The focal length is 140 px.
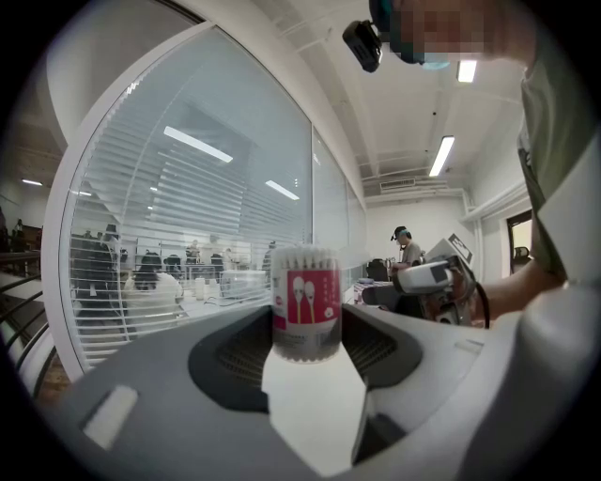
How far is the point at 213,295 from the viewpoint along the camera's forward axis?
399 mm

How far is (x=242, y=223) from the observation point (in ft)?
1.687

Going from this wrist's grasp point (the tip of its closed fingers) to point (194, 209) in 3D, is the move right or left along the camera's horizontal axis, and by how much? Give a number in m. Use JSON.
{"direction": "left", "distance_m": 0.333}

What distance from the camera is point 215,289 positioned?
406mm

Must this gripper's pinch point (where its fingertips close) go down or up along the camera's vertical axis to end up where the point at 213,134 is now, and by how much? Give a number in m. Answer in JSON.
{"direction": "up", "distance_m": 0.428}

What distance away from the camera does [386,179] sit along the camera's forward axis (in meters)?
3.252

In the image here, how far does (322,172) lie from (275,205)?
2.436ft

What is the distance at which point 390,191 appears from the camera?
10.834 ft

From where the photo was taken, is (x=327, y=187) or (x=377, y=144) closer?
(x=327, y=187)

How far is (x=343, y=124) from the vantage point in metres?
2.090

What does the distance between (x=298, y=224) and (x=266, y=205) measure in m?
0.253

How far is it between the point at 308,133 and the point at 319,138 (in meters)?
0.264

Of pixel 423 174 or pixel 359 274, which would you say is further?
pixel 423 174

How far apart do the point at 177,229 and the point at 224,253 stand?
0.171 m

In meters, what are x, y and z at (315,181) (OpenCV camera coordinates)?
(0.109, -0.445, 1.047)

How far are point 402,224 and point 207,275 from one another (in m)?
4.358

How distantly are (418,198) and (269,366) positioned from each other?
4.802 metres

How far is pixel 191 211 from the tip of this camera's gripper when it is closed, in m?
0.440

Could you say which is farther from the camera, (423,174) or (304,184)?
(423,174)

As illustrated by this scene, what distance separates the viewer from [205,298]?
37.3cm

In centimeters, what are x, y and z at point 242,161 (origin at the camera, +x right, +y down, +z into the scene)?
(-23.9, -31.6, 50.6)

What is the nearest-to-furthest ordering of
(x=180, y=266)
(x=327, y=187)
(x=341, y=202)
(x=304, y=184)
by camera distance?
(x=180, y=266) → (x=304, y=184) → (x=327, y=187) → (x=341, y=202)

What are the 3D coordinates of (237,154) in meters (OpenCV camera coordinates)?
(-0.256, -0.335, 0.483)

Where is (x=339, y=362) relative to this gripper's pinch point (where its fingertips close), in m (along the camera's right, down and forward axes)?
(0.138, 0.427, 0.329)

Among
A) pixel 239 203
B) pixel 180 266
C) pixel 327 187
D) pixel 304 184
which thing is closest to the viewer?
pixel 180 266

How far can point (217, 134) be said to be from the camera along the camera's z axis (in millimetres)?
402

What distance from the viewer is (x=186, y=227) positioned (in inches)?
13.55
